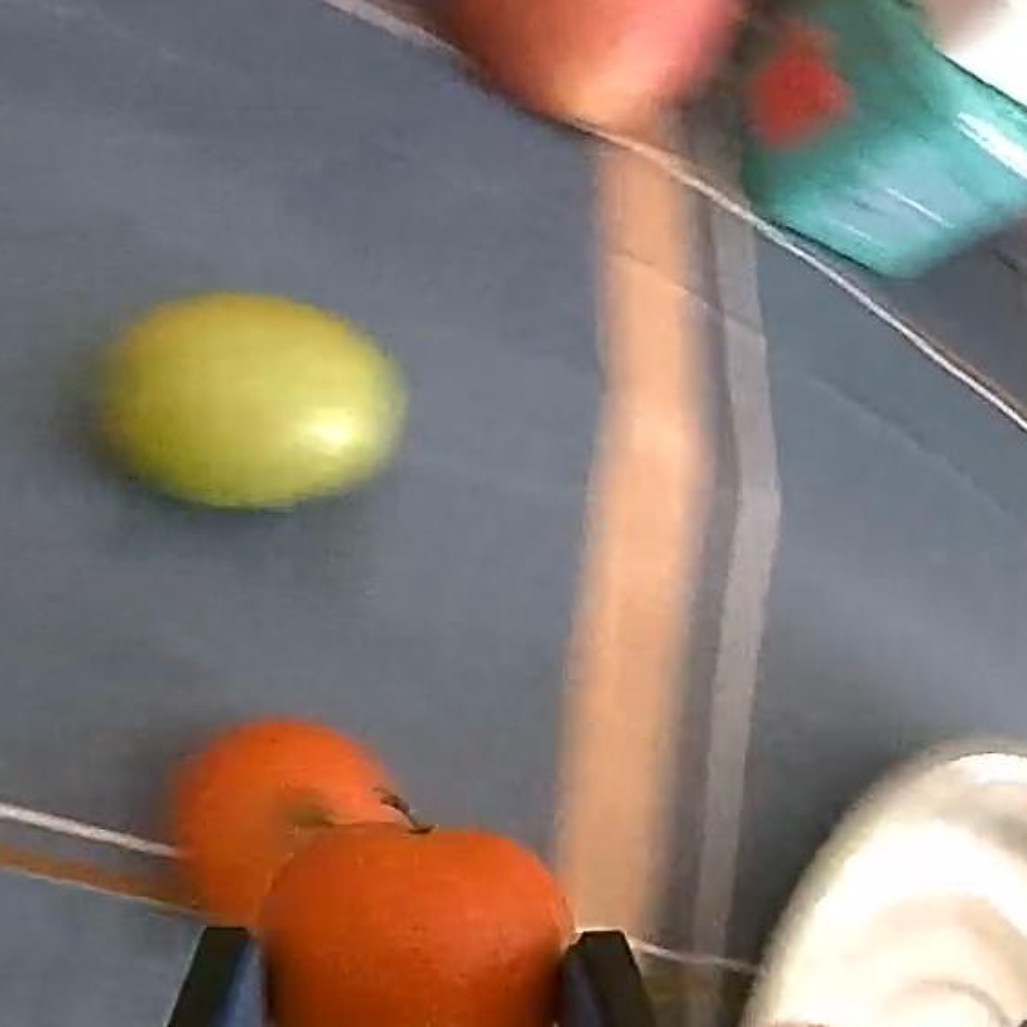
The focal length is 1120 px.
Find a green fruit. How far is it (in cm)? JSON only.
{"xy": [223, 399], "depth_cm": 18.1}
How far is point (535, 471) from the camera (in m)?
0.241
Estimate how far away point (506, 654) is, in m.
0.228
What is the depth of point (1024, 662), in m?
0.326
